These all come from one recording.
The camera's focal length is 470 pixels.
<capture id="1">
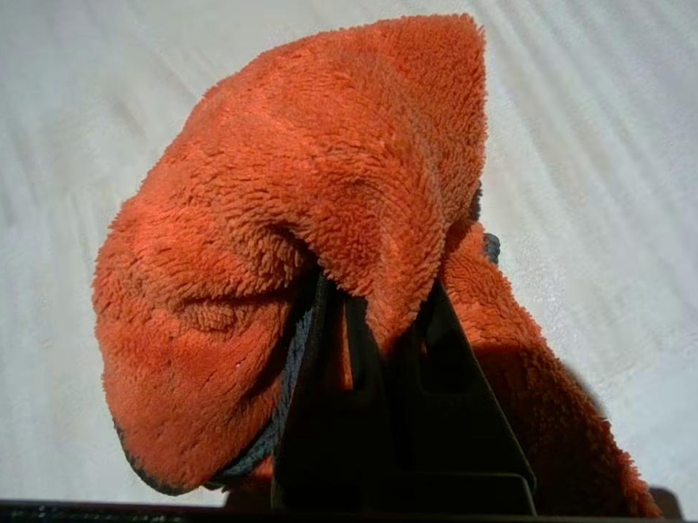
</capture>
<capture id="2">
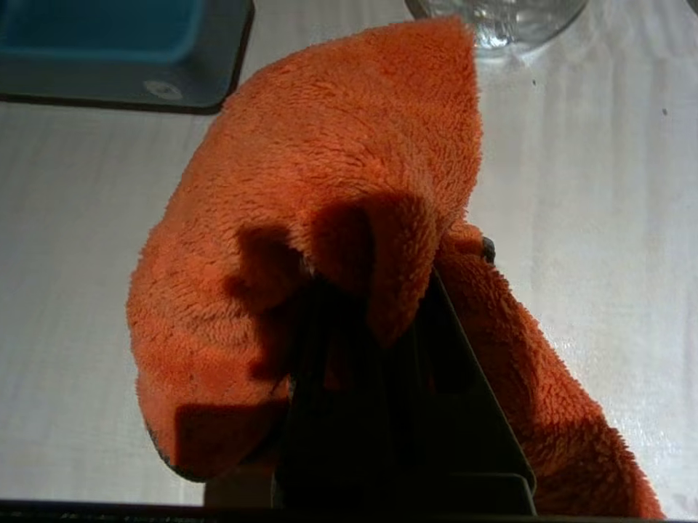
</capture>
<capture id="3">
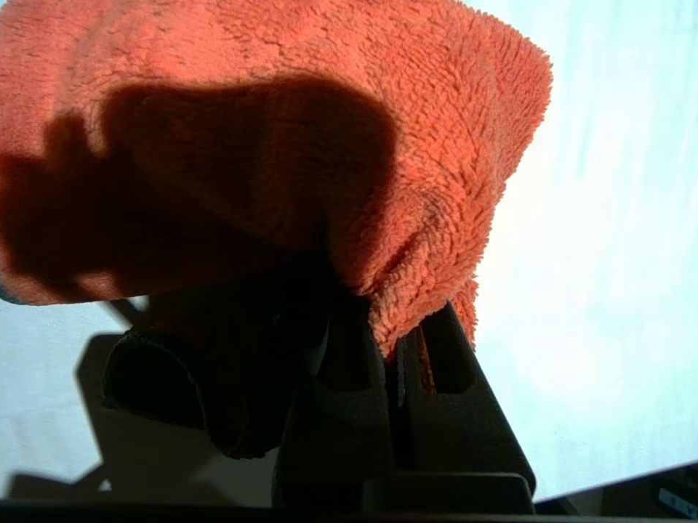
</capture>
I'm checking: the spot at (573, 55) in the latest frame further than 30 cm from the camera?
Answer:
nope
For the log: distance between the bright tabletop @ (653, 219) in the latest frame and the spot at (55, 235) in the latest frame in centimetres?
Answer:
19.1 cm
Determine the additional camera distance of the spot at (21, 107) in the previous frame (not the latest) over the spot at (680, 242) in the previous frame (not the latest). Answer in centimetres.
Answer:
4.0 cm
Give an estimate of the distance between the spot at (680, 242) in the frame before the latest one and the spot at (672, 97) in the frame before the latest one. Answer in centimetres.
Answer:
4.8 cm
